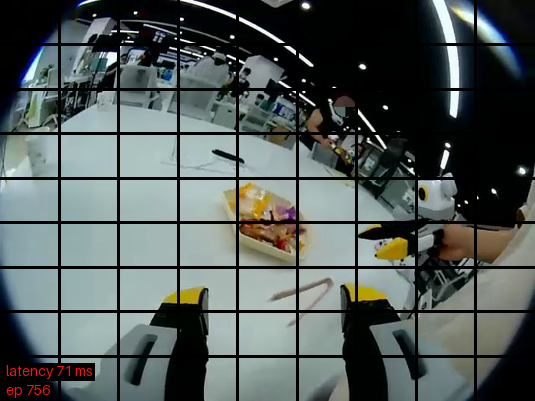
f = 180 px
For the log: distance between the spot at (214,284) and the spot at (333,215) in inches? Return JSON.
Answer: {"result_in": 20.4}
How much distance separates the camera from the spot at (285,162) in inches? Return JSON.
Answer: {"result_in": 36.4}
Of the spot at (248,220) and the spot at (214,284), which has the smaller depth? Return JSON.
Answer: {"result": "spot at (214,284)"}
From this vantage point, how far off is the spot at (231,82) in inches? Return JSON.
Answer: {"result_in": 125.0}
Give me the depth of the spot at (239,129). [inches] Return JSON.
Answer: {"result_in": 110.9}
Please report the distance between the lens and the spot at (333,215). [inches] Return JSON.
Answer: {"result_in": 24.7}
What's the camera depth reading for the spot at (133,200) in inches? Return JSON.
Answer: {"result_in": 9.5}
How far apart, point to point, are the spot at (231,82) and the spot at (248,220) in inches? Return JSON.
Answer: {"result_in": 159.6}
